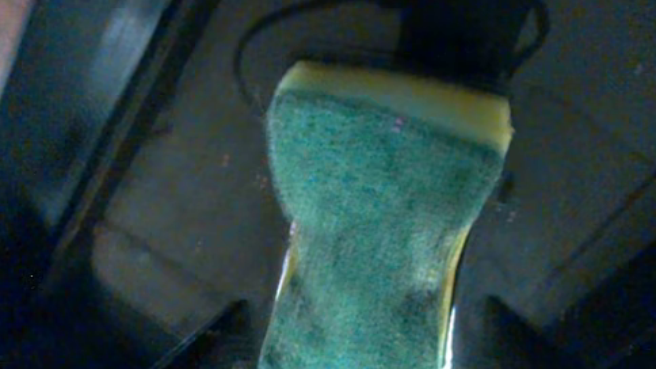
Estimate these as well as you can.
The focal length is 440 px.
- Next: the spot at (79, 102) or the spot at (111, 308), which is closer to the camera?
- It's the spot at (79, 102).
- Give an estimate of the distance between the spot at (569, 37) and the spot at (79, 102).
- That's roughly 5.3 inches.
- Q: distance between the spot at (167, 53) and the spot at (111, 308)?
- Around 4.2 inches.
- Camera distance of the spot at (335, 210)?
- Roughly 4.3 inches.
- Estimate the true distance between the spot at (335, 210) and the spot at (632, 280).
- Around 3.9 inches, point to point.
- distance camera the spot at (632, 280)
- About 5.1 inches.
